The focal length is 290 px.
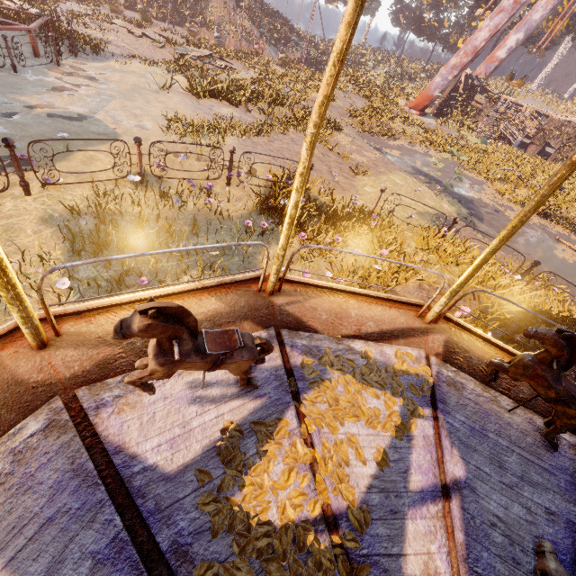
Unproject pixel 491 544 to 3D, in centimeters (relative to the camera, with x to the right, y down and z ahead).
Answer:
(143, 181, 203)

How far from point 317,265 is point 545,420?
4256mm

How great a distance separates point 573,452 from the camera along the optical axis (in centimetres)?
272

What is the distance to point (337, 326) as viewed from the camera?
121 inches

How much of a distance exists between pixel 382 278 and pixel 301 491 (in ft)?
15.4

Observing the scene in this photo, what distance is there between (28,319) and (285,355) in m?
1.92

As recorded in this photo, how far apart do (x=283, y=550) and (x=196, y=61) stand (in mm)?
23839

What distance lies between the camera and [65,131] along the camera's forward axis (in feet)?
23.9

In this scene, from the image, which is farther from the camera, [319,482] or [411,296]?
[411,296]

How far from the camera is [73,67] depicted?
11086 mm

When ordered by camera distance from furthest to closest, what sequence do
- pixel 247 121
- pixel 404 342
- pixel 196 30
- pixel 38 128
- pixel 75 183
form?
pixel 196 30
pixel 247 121
pixel 38 128
pixel 75 183
pixel 404 342

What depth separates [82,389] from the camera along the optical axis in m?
2.04

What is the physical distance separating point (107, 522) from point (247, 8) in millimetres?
44573

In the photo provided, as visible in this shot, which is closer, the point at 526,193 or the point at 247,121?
the point at 247,121

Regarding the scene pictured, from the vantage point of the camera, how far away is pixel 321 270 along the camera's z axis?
6.12 metres

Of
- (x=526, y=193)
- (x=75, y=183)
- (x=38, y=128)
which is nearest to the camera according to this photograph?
(x=75, y=183)

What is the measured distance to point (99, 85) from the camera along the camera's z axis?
10.4m

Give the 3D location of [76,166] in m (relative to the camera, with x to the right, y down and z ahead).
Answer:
(-4.62, -2.64, 6.28)

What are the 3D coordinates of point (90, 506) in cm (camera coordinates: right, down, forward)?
(-111, 122, 162)

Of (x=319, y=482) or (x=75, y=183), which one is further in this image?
(x=75, y=183)

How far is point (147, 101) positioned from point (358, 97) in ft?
63.4

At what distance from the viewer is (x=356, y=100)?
73.2 ft

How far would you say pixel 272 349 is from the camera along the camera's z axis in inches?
84.0
